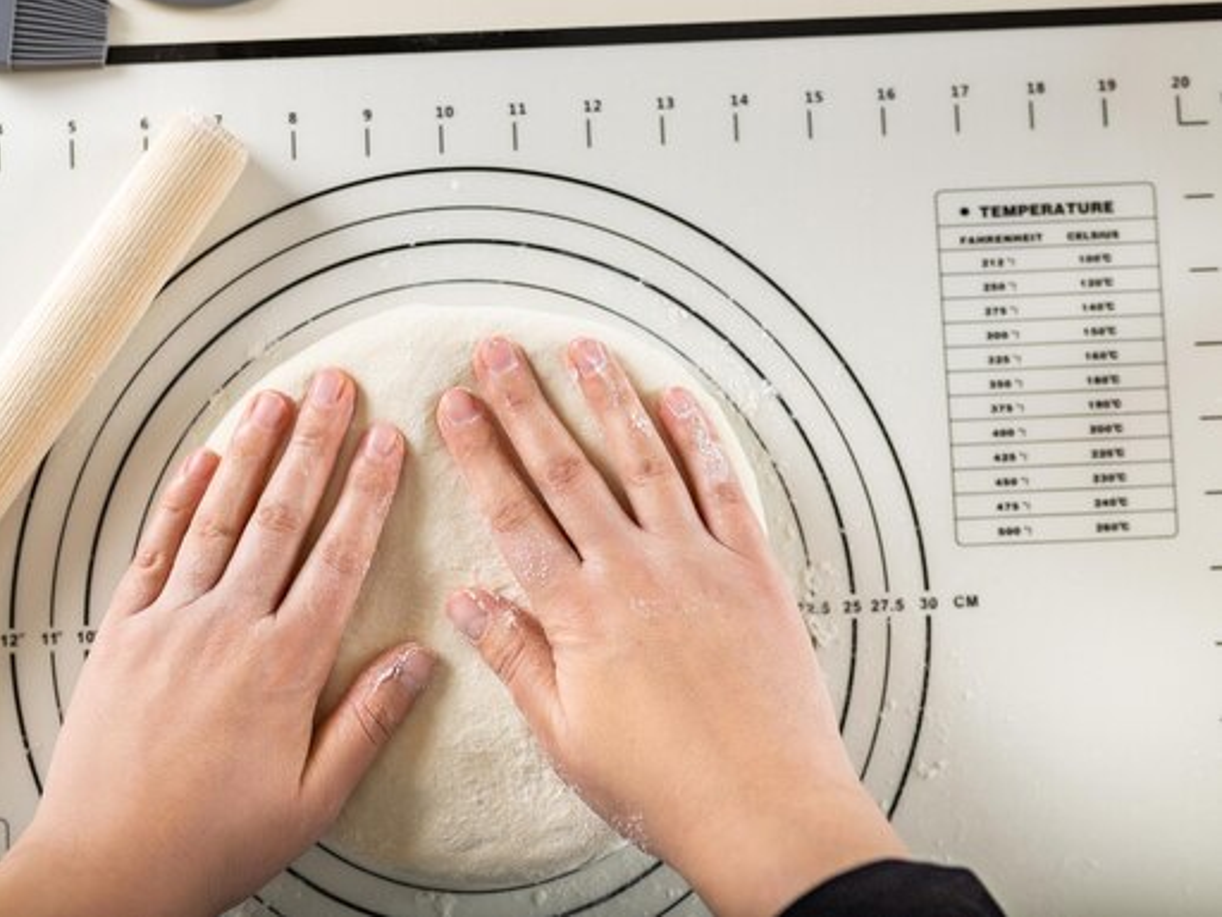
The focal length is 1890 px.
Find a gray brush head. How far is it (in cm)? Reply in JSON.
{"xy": [22, 22], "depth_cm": 65.1}
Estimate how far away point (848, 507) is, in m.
0.653
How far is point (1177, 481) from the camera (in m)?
0.652
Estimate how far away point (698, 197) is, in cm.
65.7
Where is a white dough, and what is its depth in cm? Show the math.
Pixel: (428, 555)
Edges: (457, 311), (461, 884)
Apparent size = √((461 − 457)² + (884 − 311)²) = 573 px
Actual size ≈ 18.8 cm
Depth = focal length × actual size ÷ apparent size = 1890 × 18.8 ÷ 573 = 62.0 cm
